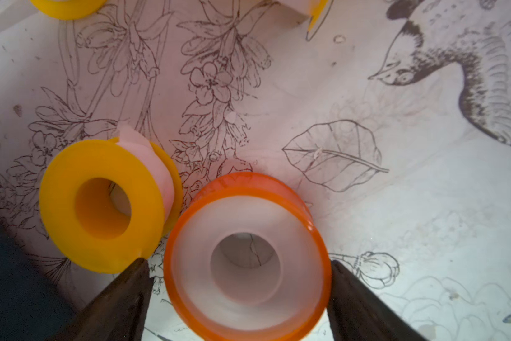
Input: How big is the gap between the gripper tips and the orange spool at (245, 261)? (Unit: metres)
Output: 0.017 metres.
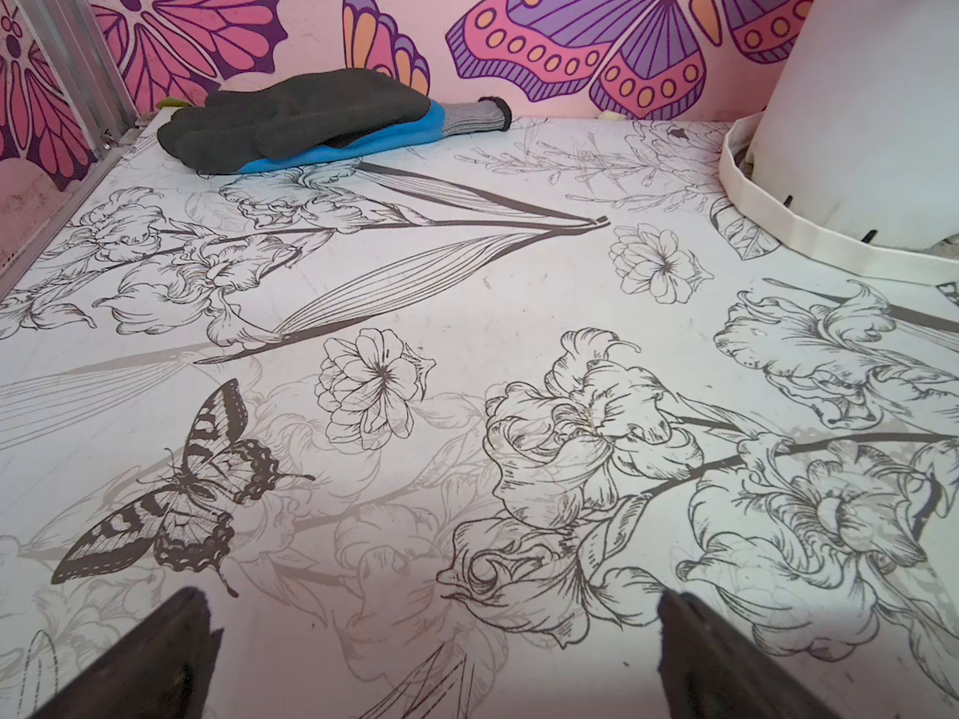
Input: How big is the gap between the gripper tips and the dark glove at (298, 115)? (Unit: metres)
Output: 0.320 metres.
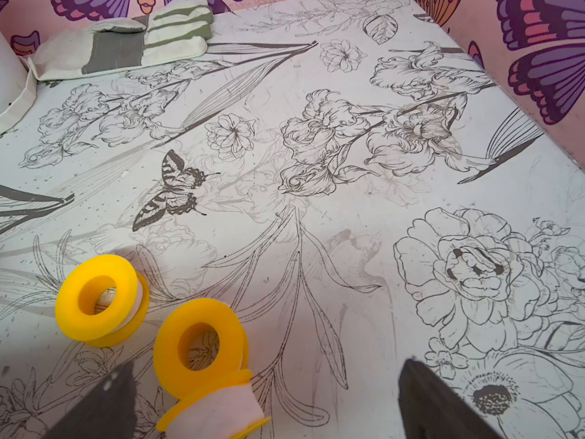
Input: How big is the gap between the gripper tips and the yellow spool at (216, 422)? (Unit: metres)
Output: 0.080 metres.
